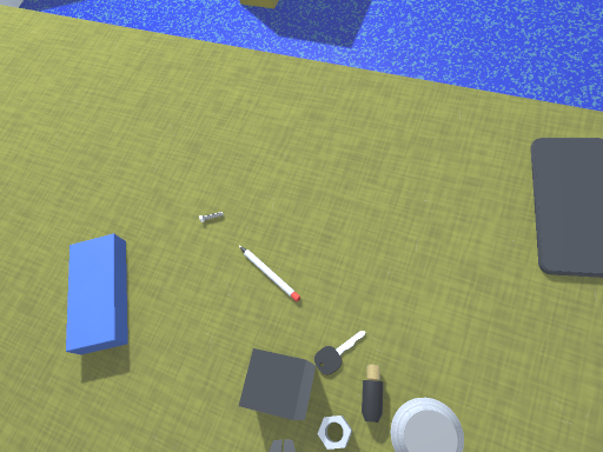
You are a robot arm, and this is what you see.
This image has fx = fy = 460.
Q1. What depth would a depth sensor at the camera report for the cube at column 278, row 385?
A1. 388 millimetres, roughly.

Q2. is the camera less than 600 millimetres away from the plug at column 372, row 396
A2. yes

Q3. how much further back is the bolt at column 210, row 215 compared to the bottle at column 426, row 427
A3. Roughly 245 millimetres farther from the camera.

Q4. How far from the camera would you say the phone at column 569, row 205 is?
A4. Maybe 437 millimetres.

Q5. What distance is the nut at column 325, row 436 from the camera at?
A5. Its depth is about 398 millimetres.

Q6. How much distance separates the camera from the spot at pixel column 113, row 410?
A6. Looks like 458 millimetres.

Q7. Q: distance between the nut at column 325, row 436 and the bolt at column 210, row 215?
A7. Around 257 millimetres.

